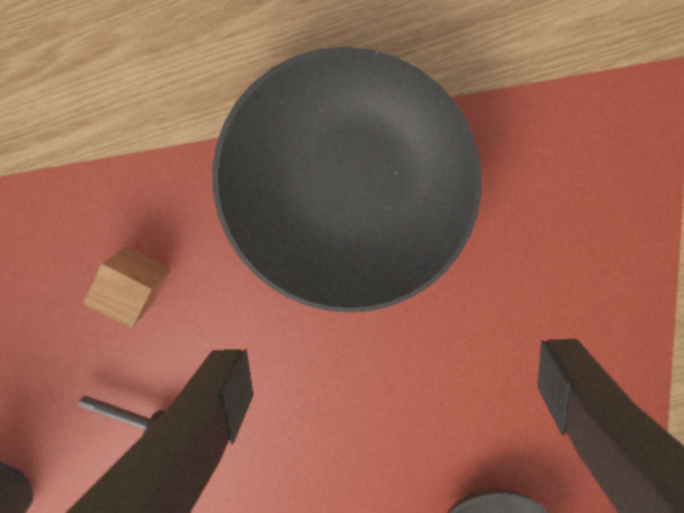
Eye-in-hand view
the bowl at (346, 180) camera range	267 millimeters.
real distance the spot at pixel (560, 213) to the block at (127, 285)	246 millimeters.
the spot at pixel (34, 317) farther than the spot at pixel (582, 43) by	76 millimeters.
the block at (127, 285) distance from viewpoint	271 millimeters.
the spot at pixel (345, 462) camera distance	346 millimeters.
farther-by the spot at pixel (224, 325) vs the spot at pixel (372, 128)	54 millimeters.
